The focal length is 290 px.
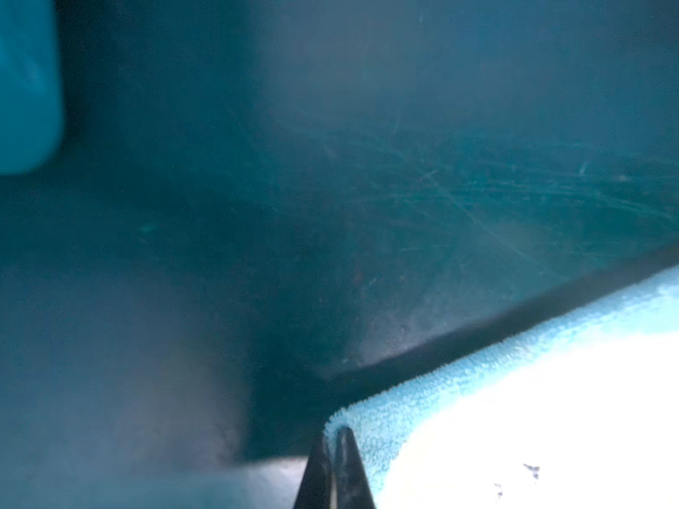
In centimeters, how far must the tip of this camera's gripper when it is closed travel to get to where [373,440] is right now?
1.6

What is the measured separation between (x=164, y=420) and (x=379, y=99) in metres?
0.12

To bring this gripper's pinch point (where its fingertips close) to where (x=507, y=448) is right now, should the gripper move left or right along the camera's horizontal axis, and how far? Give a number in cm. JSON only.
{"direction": "right", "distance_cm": 6.3}

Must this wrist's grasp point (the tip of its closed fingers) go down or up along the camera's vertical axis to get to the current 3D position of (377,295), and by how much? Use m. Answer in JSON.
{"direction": "up", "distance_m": 0.043}

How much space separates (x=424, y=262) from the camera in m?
0.10

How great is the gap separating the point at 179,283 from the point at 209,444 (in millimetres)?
54

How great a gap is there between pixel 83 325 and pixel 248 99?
0.09 metres

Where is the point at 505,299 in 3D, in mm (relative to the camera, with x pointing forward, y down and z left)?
(104, 15, -59)

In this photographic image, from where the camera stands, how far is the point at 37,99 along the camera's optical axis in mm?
73

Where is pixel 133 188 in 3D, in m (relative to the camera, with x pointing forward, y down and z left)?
(0.089, -0.019, 0.065)

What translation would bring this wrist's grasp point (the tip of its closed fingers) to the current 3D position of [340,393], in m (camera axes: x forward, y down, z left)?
(0.009, -0.009, -0.004)

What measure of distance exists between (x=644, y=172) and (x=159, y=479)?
0.20m

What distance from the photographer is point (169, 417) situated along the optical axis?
0.308 ft

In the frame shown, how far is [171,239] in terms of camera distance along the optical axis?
9.1cm

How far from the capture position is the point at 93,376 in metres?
0.09

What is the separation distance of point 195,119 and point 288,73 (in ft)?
0.11

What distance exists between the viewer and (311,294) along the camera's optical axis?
97 millimetres

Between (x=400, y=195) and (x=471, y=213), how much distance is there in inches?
1.01

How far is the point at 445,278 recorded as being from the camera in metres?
0.10

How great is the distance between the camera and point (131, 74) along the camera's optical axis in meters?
0.09

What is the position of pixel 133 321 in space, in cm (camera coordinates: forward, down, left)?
(9.1, 2.1, 6.8)

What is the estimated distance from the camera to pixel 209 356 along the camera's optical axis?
0.09 meters
